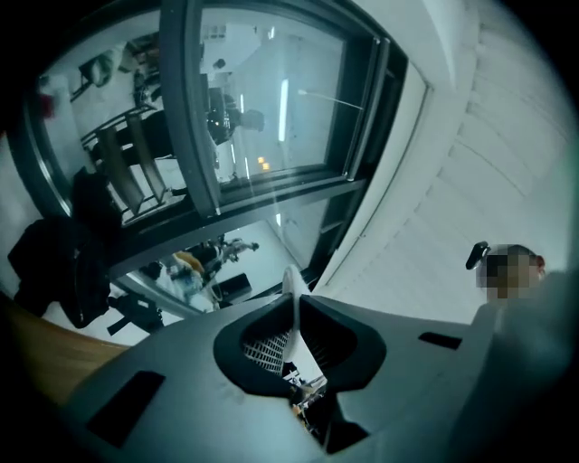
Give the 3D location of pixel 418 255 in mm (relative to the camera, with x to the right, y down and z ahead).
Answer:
(1644, 336, 1387)

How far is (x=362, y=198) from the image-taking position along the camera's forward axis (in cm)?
101.2

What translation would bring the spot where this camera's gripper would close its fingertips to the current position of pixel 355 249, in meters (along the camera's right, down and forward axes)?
(0.949, 0.238, 1.819)

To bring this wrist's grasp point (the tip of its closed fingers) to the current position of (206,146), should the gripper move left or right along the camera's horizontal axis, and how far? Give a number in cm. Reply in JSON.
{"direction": "left", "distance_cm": 26.5}

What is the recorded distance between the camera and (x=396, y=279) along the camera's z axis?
175.8 centimetres

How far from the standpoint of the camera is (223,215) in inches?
19.91

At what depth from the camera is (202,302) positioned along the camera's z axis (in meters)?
1.42

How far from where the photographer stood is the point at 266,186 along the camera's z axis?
59.6 cm

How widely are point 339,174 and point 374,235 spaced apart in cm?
120.2

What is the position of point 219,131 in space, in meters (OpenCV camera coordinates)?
(-0.248, -0.336, 0.373)

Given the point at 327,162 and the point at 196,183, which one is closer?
the point at 196,183

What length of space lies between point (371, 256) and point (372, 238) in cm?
50.8

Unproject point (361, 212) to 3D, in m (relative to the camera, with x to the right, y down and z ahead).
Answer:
(0.622, -0.160, 1.145)

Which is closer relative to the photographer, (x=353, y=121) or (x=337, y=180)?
(x=353, y=121)

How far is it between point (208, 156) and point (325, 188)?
0.57m

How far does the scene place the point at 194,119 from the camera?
258 mm

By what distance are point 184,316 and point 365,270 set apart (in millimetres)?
2712

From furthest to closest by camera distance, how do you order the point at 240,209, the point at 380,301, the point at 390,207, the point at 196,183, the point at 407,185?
the point at 380,301 > the point at 390,207 > the point at 407,185 > the point at 240,209 > the point at 196,183

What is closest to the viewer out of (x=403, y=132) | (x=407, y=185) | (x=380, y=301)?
(x=403, y=132)

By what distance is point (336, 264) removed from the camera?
2102 mm

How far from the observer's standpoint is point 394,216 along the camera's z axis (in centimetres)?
137.6

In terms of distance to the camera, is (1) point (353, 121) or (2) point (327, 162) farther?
(2) point (327, 162)

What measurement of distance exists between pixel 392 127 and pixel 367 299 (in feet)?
9.56

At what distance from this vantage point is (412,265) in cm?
148.4

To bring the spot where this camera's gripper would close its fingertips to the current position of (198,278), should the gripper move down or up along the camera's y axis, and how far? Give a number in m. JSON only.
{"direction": "down", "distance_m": 0.487}

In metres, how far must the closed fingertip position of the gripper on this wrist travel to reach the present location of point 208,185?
0.47

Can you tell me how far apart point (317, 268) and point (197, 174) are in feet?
7.20
